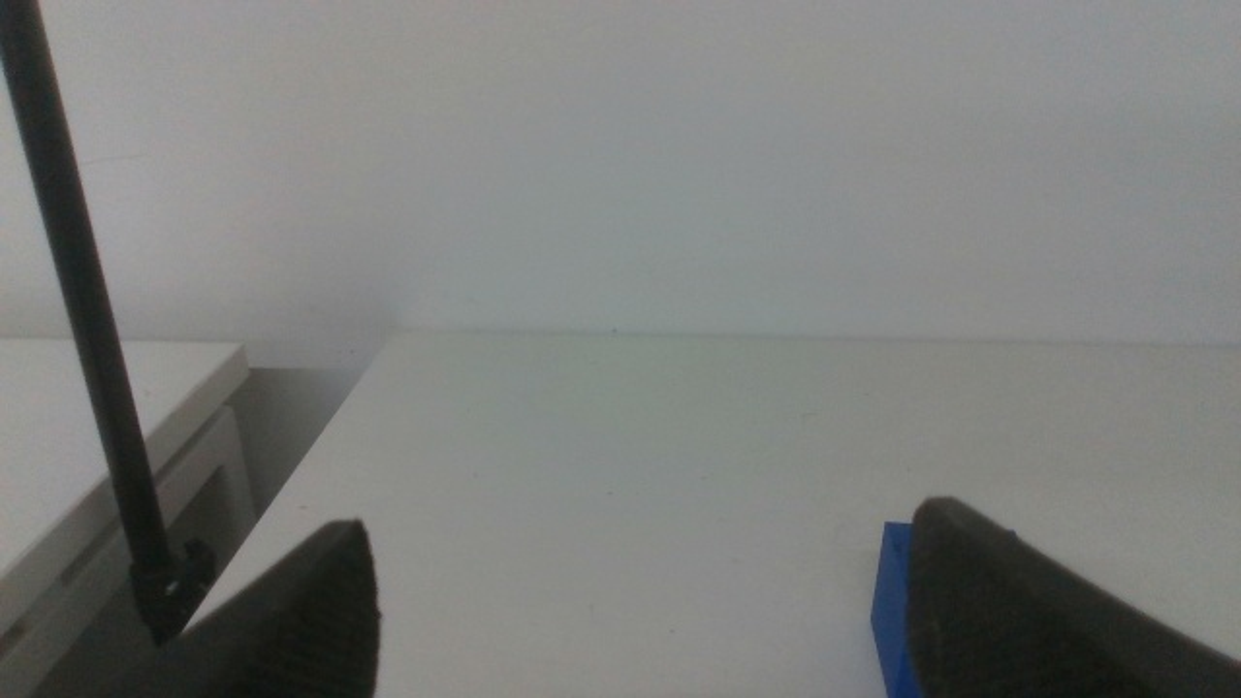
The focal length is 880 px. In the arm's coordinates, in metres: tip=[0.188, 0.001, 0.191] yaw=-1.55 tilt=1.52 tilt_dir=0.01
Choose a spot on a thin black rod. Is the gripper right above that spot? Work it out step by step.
Thin black rod: at (80, 332)
Where the gripper would land: below the picture
Error right in the picture ≈ -0.258 m
Error up in the picture ≈ 0.292 m
Picture right, in the arm's axes = (cos(yaw), sin(yaw)) = (cos(-1.55), sin(-1.55)) = (0.021, -1.000)
Picture up, in the arm's axes = (-sin(yaw), cos(yaw)) = (1.000, 0.021)
Move = error right × picture right + error up × picture up = -0.258 × (0.021, -1.000) + 0.292 × (1.000, 0.021) = (0.287, 0.264) m
Target = tip + move = (0.188, 0.001) + (0.287, 0.264) = (0.475, 0.265) m
Distance to move = √(0.287² + 0.264²) = 0.390 m
Lined up (within 0.02 m)? 0.390 ≥ 0.02, so no
